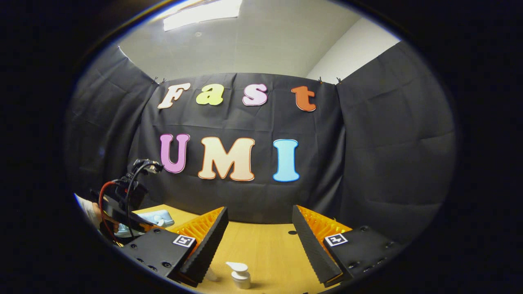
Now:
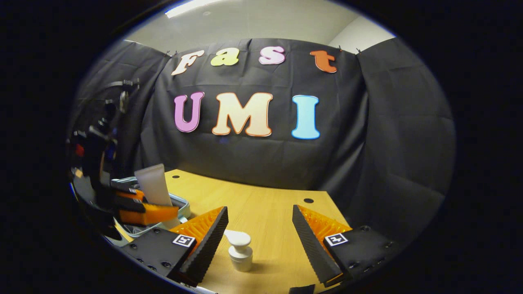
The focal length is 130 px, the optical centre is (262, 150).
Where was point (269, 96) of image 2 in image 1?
[252, 141]
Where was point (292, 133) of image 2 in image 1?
[274, 177]
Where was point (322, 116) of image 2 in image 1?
[301, 159]
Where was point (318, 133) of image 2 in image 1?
[297, 175]
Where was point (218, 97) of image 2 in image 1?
[203, 141]
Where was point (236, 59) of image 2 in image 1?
[220, 99]
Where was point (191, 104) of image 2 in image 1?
[176, 146]
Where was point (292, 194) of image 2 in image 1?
[277, 228]
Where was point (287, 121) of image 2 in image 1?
[269, 166]
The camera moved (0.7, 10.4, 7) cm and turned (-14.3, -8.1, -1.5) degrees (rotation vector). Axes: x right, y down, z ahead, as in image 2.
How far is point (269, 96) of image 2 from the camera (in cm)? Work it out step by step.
Same point in image 1: (252, 141)
Lens distortion: too large to triangulate
Estimated depth ≈ 76.7 cm
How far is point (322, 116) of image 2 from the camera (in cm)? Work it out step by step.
Same point in image 1: (301, 159)
Lens distortion: too large to triangulate
Estimated depth ≈ 74.6 cm
